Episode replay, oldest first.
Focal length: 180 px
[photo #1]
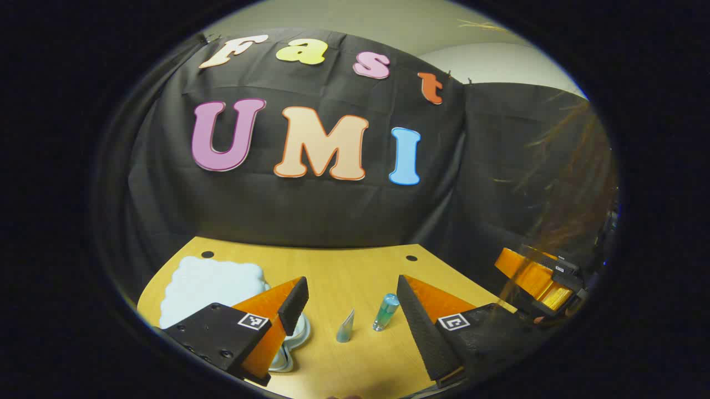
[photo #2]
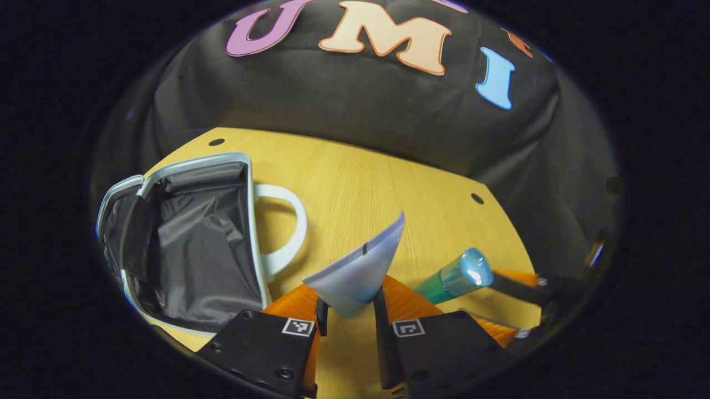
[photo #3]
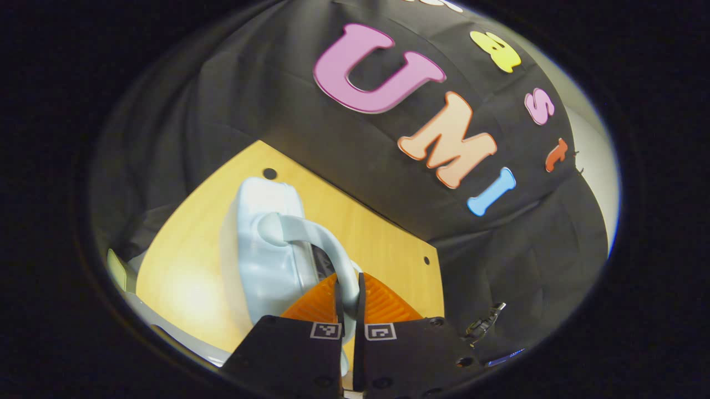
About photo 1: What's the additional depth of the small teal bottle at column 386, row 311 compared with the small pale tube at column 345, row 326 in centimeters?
The small teal bottle at column 386, row 311 is 4.9 cm farther back.
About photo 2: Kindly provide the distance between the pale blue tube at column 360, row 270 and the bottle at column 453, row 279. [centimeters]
Roughly 7.7 cm in a straight line.
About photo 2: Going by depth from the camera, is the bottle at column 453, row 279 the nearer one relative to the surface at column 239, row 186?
Yes
